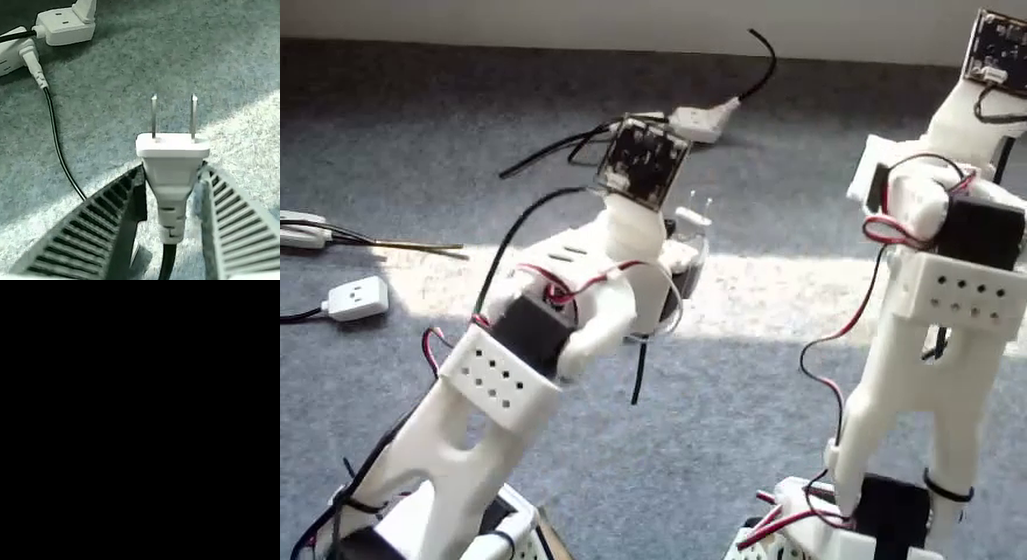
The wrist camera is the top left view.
what depth is the white plug @ (171, 164) at
Reply in plain English.
Answer: From the lens, the white plug @ (171, 164) is about 12 cm away.
How far from the outlet socket @ (65, 26) is the point at (8, 252)? Reply in plain English.
Answer: Straight-line distance, the point at (8, 252) to the outlet socket @ (65, 26): 19 cm.
Need depth of the outlet socket @ (65, 26) from the camera. Reply in plain English.
Answer: The range from the camera to the outlet socket @ (65, 26) is 33 cm.
5 cm — is the point at (219, 222) closer than that to the camera? (Y/N)
Answer: N
Which one is closer to the lens, the point at (135, 156) or the point at (81, 47), in this image? Reply in plain English.
Answer: When the point at (135, 156) and the point at (81, 47) are compared by distance to the camera, the closer is the point at (135, 156).
Nearer to camera: the point at (256, 221), or the point at (180, 253)? Reply in plain English.
Answer: In the depth comparison of the point at (256, 221) and the point at (180, 253), the closer one is the point at (256, 221).
Please give distance of the white plug @ (171, 164) from the point at (153, 91). Reply in plain English.
Answer: Between the white plug @ (171, 164) and the point at (153, 91), the distance is 22 cm.
Could you check if the point at (8, 252) is closer to the camera than 40 cm? (Y/N)
Answer: Y
